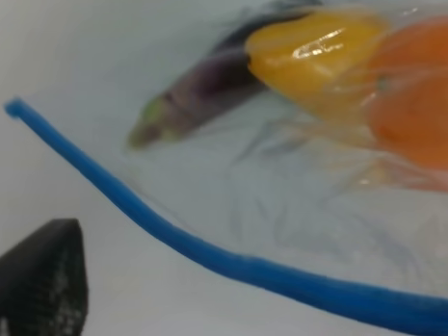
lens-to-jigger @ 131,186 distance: no jigger in view
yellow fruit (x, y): 319,53
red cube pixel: no red cube in view
